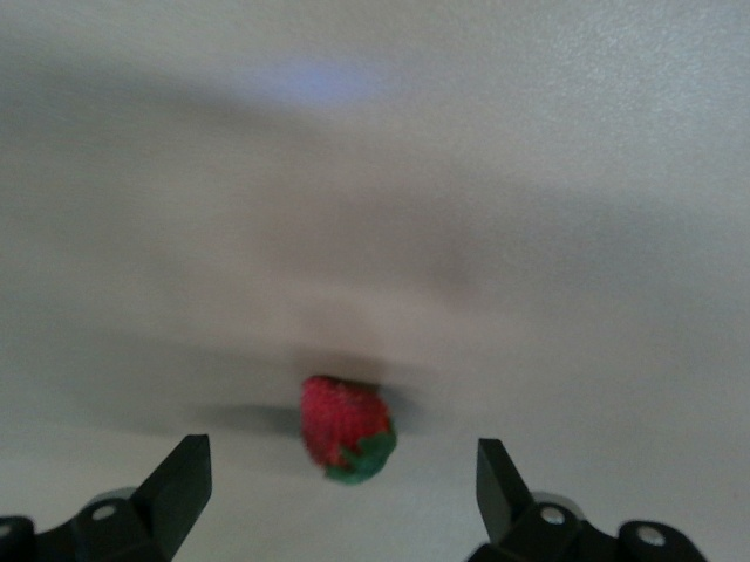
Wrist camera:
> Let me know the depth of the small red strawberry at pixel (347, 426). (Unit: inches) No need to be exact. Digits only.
6
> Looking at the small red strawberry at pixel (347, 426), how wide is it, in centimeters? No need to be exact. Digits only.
3
